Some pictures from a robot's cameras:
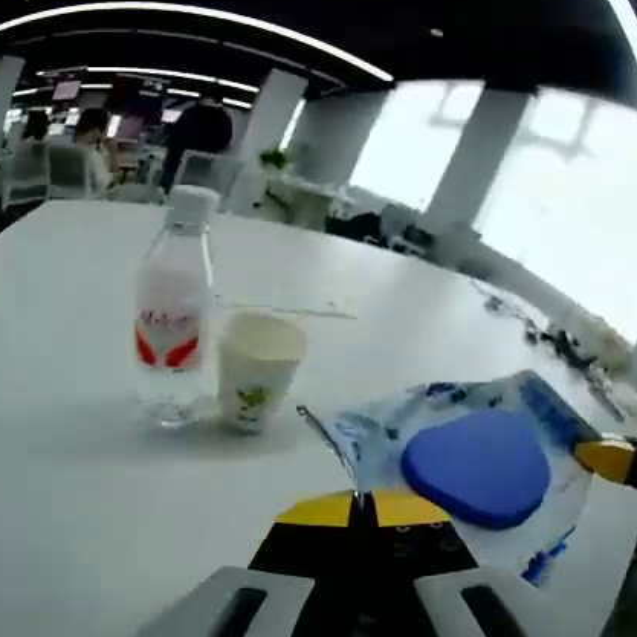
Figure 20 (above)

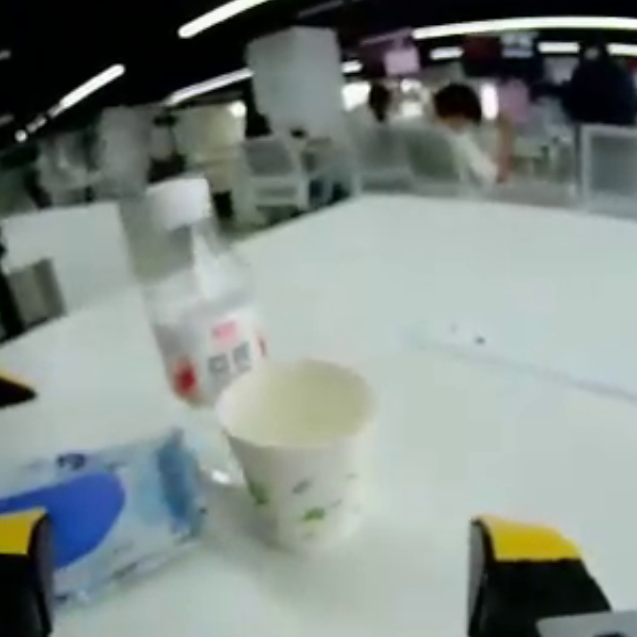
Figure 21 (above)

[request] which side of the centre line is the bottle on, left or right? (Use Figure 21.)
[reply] Left.
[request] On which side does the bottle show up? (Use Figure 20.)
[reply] Left.
